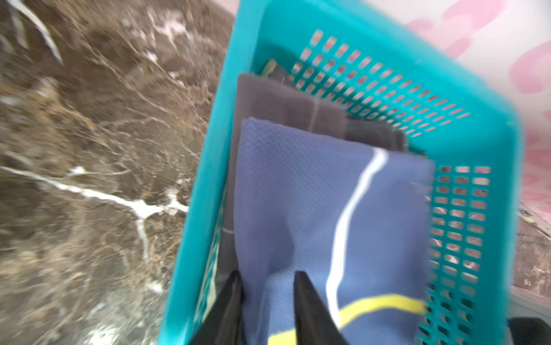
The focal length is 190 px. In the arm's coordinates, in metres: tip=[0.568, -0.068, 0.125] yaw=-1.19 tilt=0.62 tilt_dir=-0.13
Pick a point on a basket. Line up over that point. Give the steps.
Basket: pixel (477, 98)
Where the gripper would land: (270, 281)
Gap right in the image ≈ 0.168 m
Gap up in the image ≈ 0.106 m
Image right, in the arm's axes = (cos(yaw), sin(yaw)) = (cos(-1.19), sin(-1.19)) = (0.372, -0.928)
Image up, in the arm's axes = (-sin(yaw), cos(yaw)) = (0.928, 0.372)
Move = gap right × image right + gap up × image up = 0.168 × (0.372, -0.928) + 0.106 × (0.928, 0.372) = (0.161, -0.116) m
New position = tip + move = (0.568, -0.068) + (0.161, -0.116) = (0.729, -0.184) m
Length of the move = √(0.161² + (-0.116)²) = 0.198 m
Lined up before moving (within 0.02 m)? 0.198 ≥ 0.02, so no
